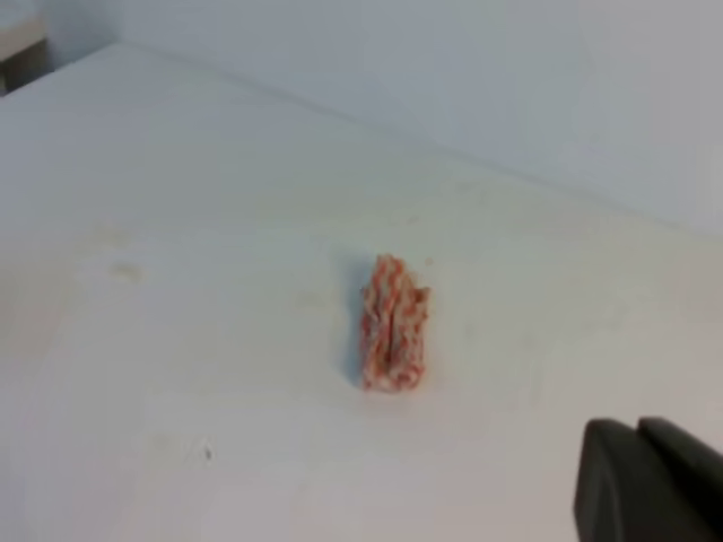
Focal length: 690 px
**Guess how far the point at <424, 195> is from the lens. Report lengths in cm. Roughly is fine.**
61

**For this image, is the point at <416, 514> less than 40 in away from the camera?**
yep

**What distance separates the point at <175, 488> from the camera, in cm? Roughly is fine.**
39

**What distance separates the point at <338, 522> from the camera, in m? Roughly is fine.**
0.39

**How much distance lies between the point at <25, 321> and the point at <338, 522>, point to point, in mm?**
256

